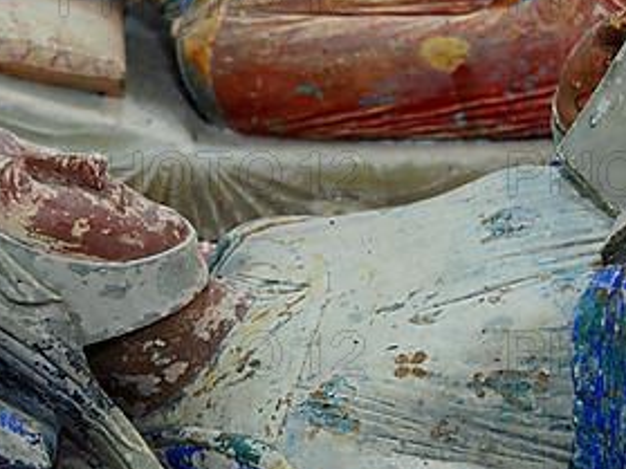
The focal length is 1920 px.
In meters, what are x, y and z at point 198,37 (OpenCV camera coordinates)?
(-0.21, -0.37, 3.59)

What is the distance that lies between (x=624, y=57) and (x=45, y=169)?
0.79m

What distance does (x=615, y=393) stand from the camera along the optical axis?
2.29 meters

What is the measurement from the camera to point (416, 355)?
2.36 m

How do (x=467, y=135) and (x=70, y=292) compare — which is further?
(x=467, y=135)

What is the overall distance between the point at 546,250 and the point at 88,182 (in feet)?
1.92

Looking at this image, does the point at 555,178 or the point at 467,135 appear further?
the point at 467,135

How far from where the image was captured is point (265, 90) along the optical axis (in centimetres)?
359

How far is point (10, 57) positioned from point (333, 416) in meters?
1.42

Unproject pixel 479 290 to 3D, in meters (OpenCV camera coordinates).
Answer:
(0.21, 0.07, 2.41)

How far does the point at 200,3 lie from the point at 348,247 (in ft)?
3.82

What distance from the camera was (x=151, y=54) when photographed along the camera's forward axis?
3.81 metres

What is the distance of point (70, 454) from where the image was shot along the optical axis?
2.52m

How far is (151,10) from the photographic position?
12.6ft

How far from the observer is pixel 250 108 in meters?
3.62

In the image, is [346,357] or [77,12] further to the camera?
[77,12]

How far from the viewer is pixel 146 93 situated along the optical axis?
369 cm

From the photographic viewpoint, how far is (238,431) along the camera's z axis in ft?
7.78

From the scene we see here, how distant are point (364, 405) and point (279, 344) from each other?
0.55 ft

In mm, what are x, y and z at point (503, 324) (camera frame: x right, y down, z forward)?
(233, 110, 2344)

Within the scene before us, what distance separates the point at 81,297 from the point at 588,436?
2.09 feet
